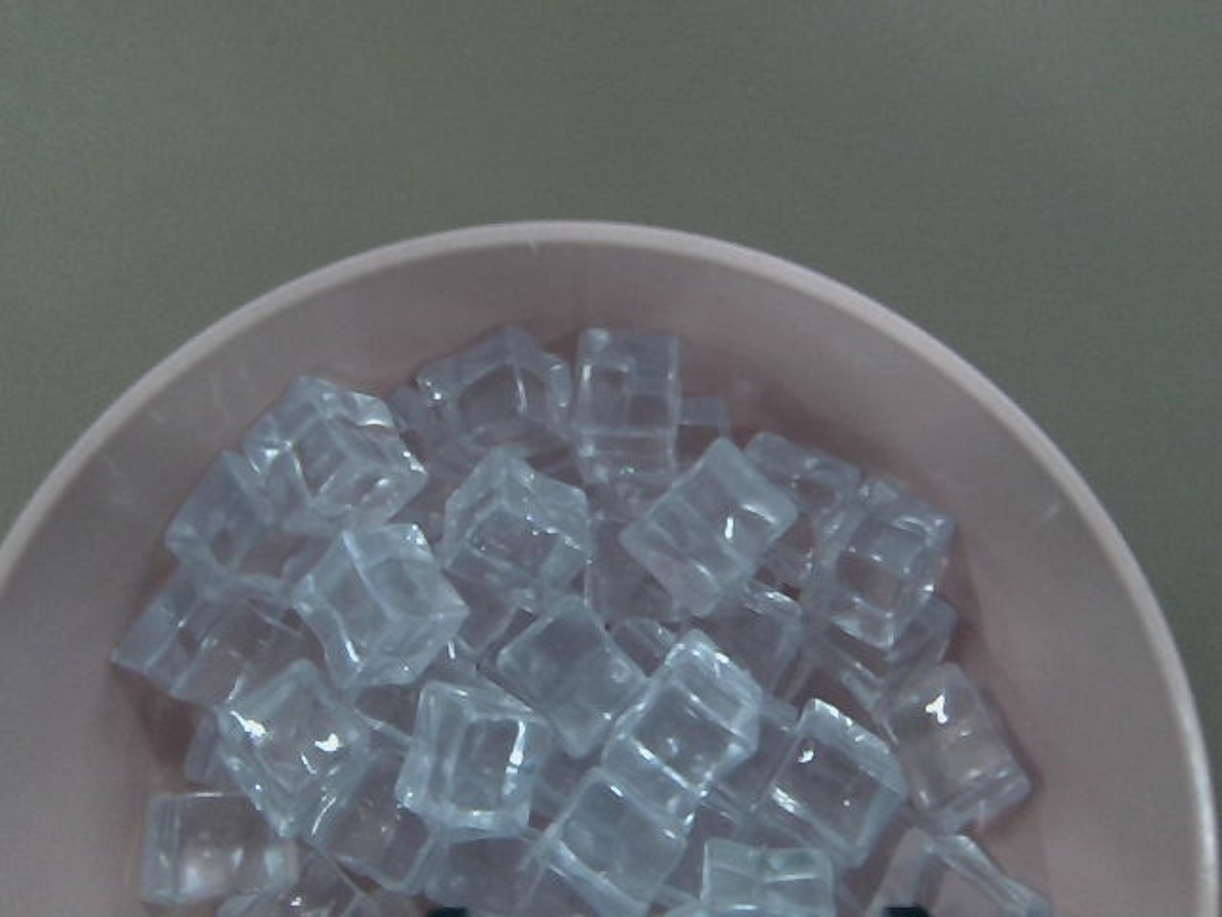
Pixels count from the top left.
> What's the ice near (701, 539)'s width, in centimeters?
approx. 2.8 centimeters
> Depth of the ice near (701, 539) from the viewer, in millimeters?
approx. 173 millimeters
